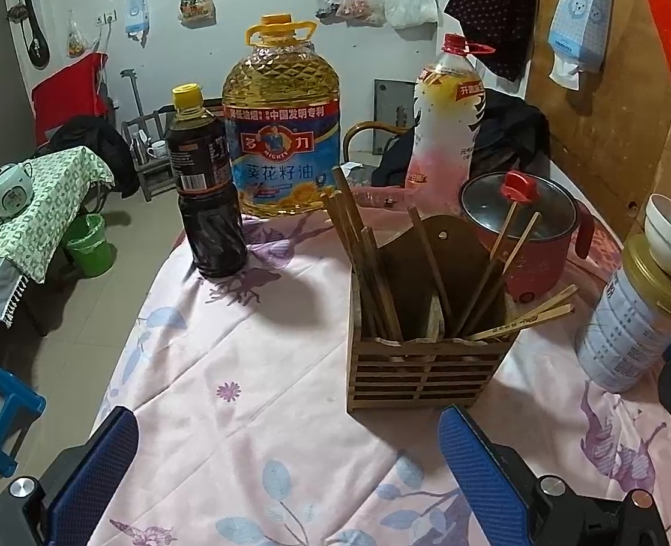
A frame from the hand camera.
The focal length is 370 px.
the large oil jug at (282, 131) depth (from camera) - 454 millimetres
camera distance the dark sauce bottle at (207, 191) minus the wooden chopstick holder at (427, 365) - 111 millimetres
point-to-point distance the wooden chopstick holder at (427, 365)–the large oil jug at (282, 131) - 334 millimetres
